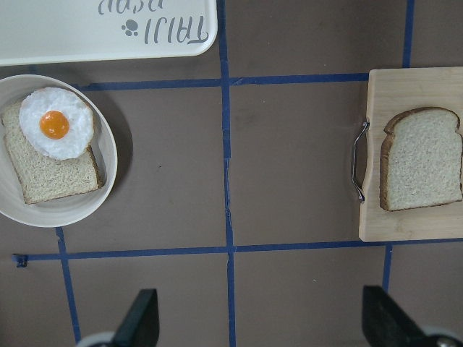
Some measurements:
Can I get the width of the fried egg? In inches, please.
3.6 inches.

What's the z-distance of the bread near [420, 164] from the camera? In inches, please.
17.4 inches.

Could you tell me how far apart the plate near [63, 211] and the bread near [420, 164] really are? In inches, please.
19.0 inches.

